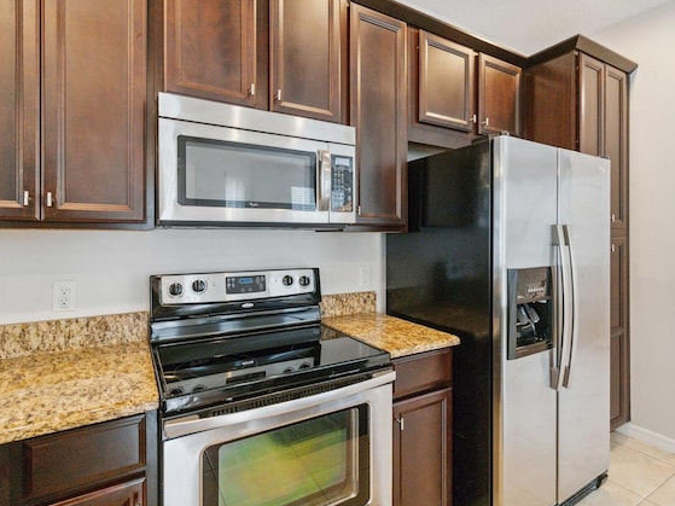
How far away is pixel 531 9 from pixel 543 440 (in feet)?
7.72

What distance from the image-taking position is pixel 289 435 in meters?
1.30

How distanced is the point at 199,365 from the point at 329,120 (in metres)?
1.11

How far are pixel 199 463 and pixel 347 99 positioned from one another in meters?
1.49

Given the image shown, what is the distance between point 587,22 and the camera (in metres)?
2.49

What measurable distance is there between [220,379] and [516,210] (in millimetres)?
1294

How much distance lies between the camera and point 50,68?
47.0 inches

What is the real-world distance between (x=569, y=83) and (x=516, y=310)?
147cm

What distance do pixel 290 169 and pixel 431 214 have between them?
74cm

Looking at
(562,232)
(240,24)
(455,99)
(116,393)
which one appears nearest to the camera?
(116,393)

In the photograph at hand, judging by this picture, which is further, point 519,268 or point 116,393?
point 519,268

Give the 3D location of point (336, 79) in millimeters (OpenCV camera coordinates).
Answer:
(-6, -759, 1710)

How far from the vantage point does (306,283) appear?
1930mm

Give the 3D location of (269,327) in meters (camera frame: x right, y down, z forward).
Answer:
(-0.31, 0.34, 1.80)

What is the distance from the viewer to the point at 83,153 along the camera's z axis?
4.10 feet

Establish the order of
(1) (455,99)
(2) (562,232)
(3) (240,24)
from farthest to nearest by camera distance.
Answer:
1. (1) (455,99)
2. (2) (562,232)
3. (3) (240,24)

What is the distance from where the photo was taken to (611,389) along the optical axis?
243 cm

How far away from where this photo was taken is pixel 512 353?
63.5 inches

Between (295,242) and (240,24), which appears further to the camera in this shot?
(295,242)

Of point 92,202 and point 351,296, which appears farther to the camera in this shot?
point 351,296

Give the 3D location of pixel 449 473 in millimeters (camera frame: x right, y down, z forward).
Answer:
(488, 962, 1705)

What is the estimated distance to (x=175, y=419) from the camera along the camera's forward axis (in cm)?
108

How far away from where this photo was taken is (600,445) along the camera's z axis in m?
2.00
